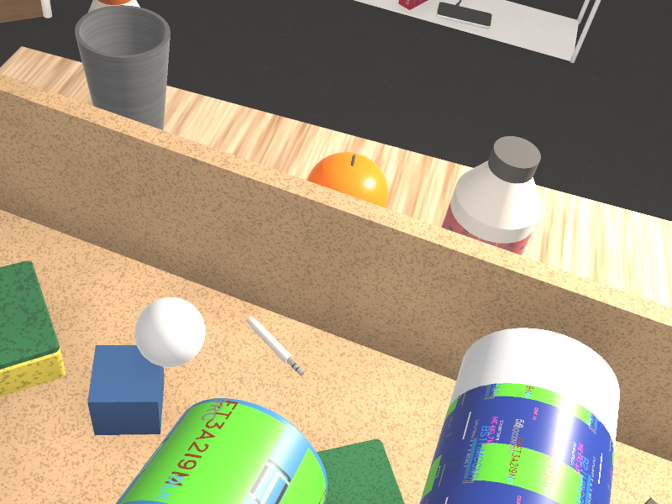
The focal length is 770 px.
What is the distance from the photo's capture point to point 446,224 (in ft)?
1.718

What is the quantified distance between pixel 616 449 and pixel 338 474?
195 millimetres

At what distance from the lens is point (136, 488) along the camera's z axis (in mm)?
320

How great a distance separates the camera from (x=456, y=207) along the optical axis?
0.505 metres

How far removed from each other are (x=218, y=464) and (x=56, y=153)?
0.263m

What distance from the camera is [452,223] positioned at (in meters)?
0.513

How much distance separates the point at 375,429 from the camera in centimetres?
48.1

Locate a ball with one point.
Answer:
(170, 332)

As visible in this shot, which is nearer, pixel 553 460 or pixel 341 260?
pixel 553 460

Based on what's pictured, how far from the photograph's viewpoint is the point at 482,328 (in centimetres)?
46.8

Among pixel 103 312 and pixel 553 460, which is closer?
pixel 553 460

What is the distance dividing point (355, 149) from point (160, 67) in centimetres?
18.5

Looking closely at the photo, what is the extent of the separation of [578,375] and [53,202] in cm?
36.2

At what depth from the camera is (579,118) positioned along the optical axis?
1890mm

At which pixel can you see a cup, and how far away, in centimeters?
(126,75), 53.5 centimeters

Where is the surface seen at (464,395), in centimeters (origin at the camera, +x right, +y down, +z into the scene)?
(6.7, 7.4, 39.9)

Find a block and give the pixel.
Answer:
(125, 392)

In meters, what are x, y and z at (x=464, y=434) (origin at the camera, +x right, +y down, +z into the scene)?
(0.062, 0.089, 0.372)

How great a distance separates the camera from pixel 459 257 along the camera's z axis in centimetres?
43.3

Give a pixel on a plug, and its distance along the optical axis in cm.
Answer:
(273, 343), 50.6 cm

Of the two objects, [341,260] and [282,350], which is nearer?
[341,260]
